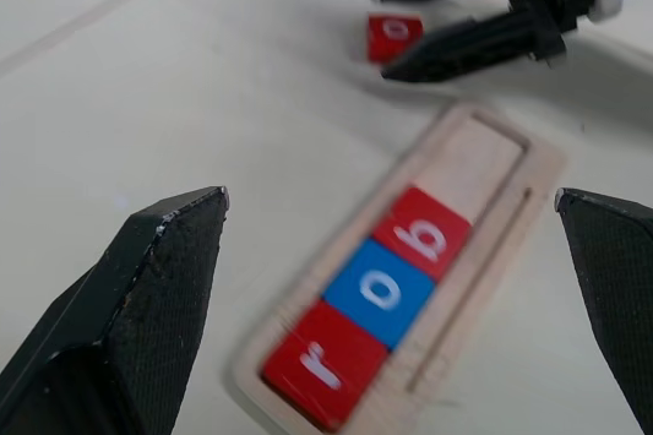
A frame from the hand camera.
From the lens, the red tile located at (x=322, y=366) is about 15.8 centimeters away.
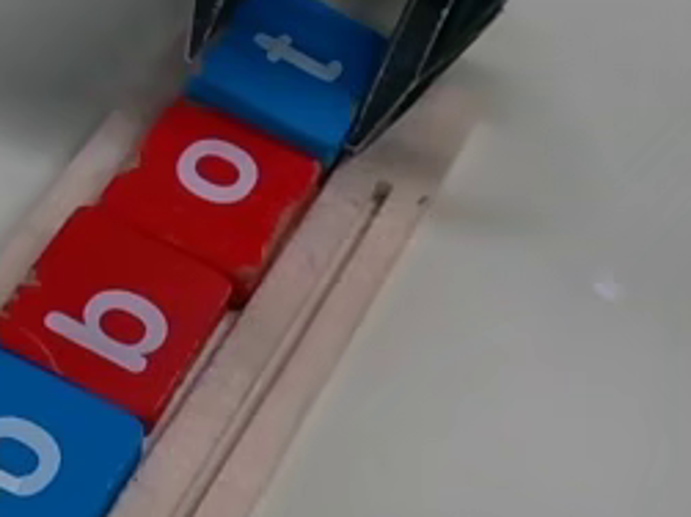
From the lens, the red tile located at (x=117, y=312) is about 18.5 centimeters away.
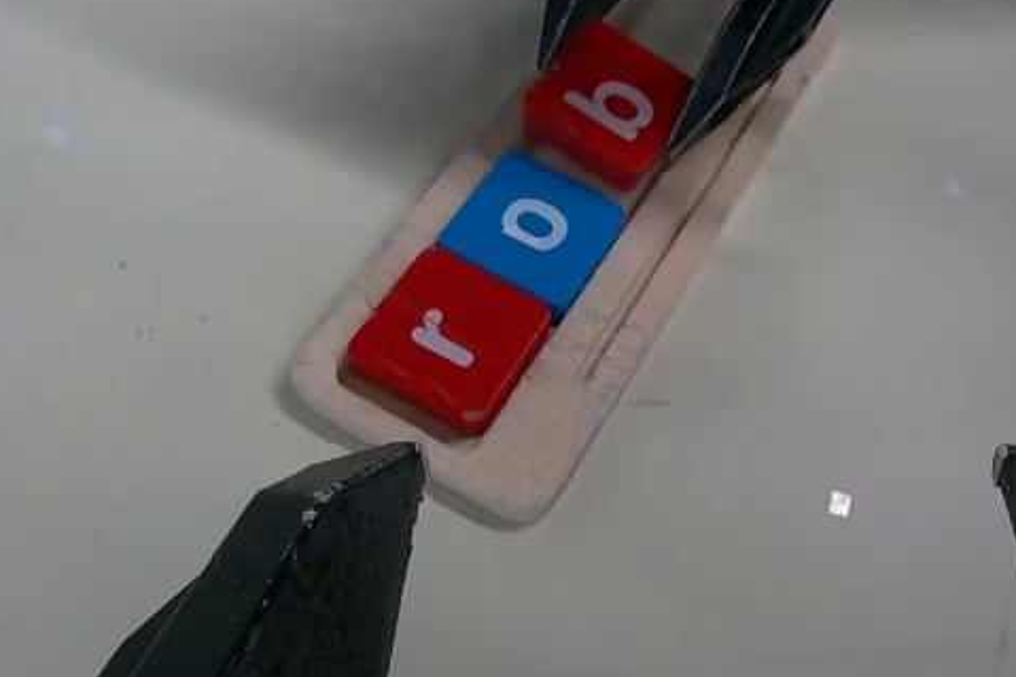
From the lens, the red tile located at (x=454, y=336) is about 17.0 centimeters away.
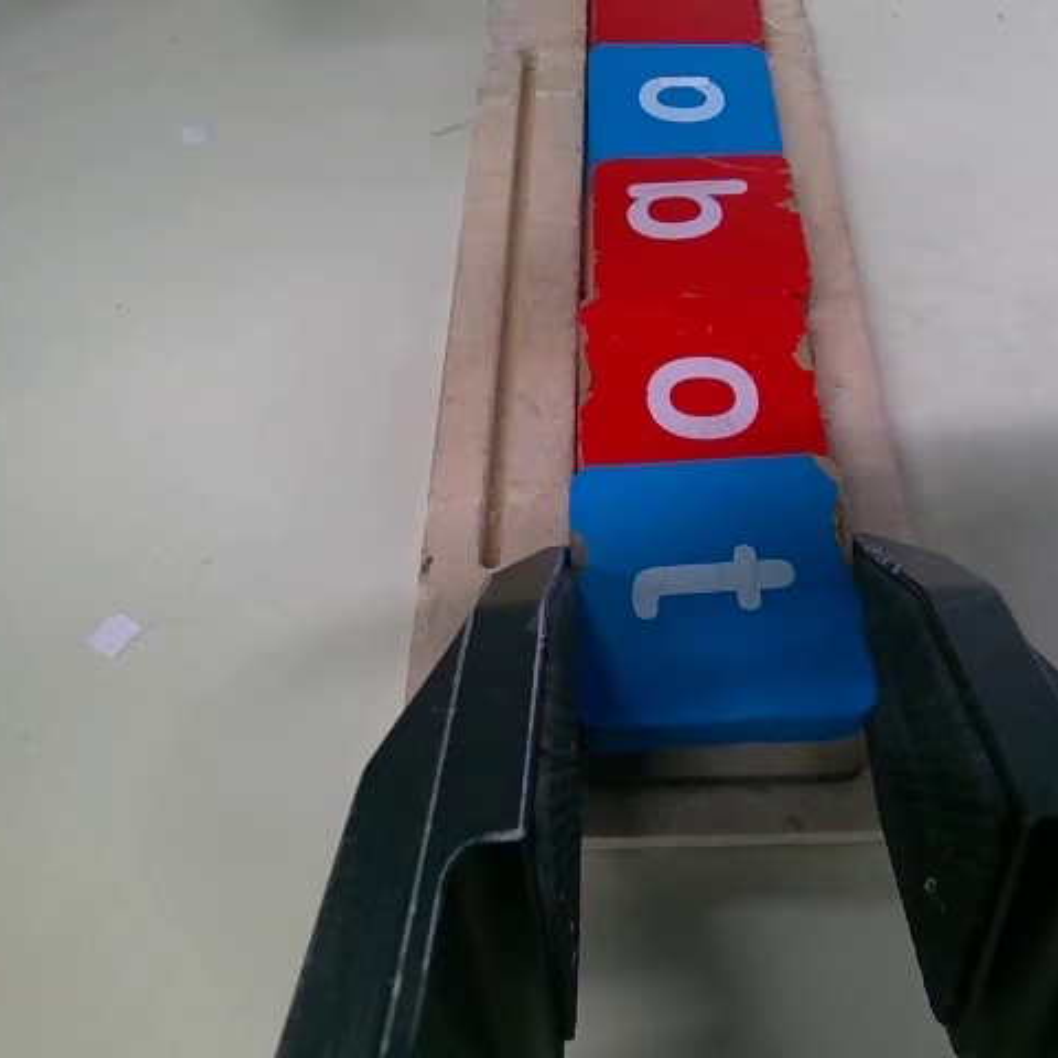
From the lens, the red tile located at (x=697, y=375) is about 10.9 centimeters away.
